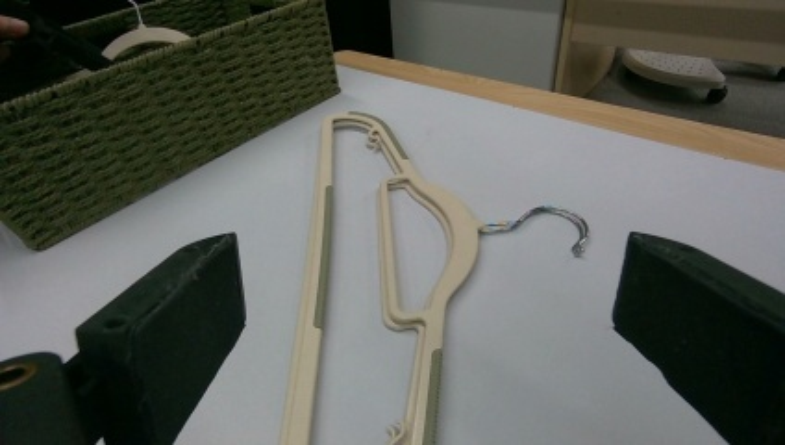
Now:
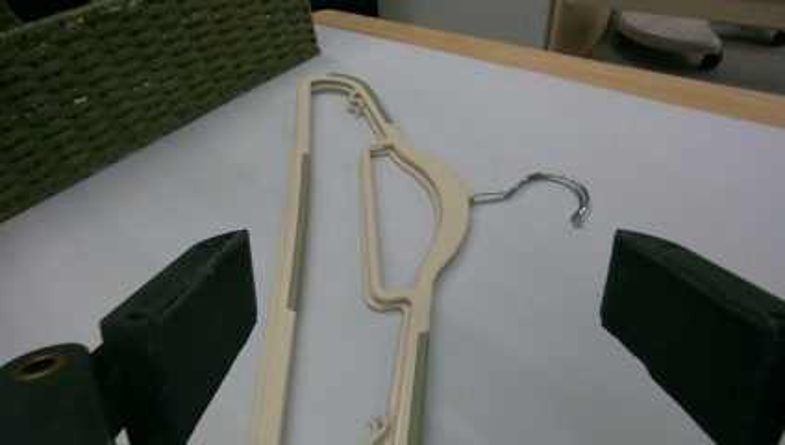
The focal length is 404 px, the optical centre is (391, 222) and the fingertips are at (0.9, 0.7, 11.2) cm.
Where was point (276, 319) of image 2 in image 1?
[304, 337]
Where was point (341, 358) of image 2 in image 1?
[362, 372]
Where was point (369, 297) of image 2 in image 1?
[387, 318]
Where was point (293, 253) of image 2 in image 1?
[318, 277]
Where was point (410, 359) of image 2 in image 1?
[425, 373]
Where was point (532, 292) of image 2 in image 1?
[536, 315]
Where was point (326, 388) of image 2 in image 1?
[349, 398]
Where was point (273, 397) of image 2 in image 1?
[301, 406]
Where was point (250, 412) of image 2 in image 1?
[281, 420]
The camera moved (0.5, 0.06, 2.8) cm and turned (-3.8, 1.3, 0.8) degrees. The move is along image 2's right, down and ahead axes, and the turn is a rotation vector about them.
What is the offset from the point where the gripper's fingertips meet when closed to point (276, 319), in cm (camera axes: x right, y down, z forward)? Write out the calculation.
Same point in image 1: (304, 337)
Lens distortion: small
Without the rotation = (304, 337) rotated by (3.8, -1.3, -0.8) degrees = (297, 310)
Parallax in x = 297 − 276 = 21 px
Pixels from centre = 297 − 391 = -94 px
Depth = (focal length × move right − pixels from centre × move ahead) ÷ parallax = (404 × 0.5 − (-94) × 2.8) ÷ 21 = (202 − (-263.2)) ÷ 21 = 465.2 ÷ 21 = 22.2 cm
Right of the camera = (x − centre x) × depth ÷ focal length = (276 − 391) × 22.2 ÷ 404 = -6.3 cm
Down from the camera = (y − centre y) × depth ÷ focal length = (319 − 222) × 22.2 ÷ 404 = 5.3 cm
Offset = (right, down, depth) − fingertips = (-6.3, 5.3, 22.2) − (0.9, 0.7, 11.2) = (-7.2, 4.6, 11.0) cm
If I closed now, would that point be between the fingertips? no
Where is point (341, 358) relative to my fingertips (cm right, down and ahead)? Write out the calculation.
Same point in image 1: (362, 372)
Lens distortion: small
Without the rotation = (362, 372) rotated by (3.8, -1.3, -0.8) degrees = (355, 343)
Parallax in y = 343 − 358 = -15 px
Pixels from centre = 343 − 222 = 121 px
Depth = (focal length × move down − pixels from centre × move ahead) ÷ parallax = (404 × 0.06 − 121 × 2.8) ÷ (-15) = (24.24 − 338.8) ÷ (-15) = -314.56 ÷ (-15) = 21.0 cm
Right of the camera = (x − centre x) × depth ÷ focal length = (341 − 391) × 21.0 ÷ 404 = -2.6 cm
Down from the camera = (y − centre y) × depth ÷ focal length = (358 − 222) × 21.0 ÷ 404 = 7.1 cm
Offset = (right, down, depth) − fingertips = (-2.6, 7.1, 21.0) − (0.9, 0.7, 11.2) = (-3.5, 6.4, 9.8) cm
If I closed now, would that point be between the fingertips? no
